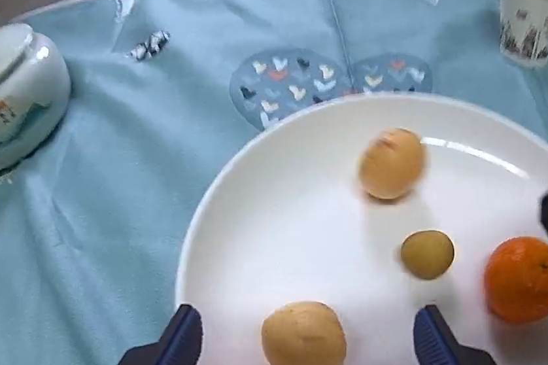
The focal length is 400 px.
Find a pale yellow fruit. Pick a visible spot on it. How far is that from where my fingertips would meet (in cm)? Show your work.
Where the fingertips would meet: pixel (305, 311), depth ≈ 13.1 cm
Pale yellow fruit: pixel (304, 339), depth ≈ 16.2 cm
Forward = object depth - fingertip depth = 16.2 - 13.1 = 3.1 cm
Right of the fingertips ≈ 0.0 cm
Down from the fingertips ≈ 2.1 cm
Straight-line distance = √(forward² + right² + down²) = √(3.1² + 0.0² + 2.1²) = 3.7 cm
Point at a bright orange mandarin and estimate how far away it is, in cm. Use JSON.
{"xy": [526, 282], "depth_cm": 17.1}
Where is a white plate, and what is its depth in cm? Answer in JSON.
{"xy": [286, 226], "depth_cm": 22.8}
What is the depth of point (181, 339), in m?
0.098
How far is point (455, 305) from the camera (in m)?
0.201
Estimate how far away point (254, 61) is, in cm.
32.9
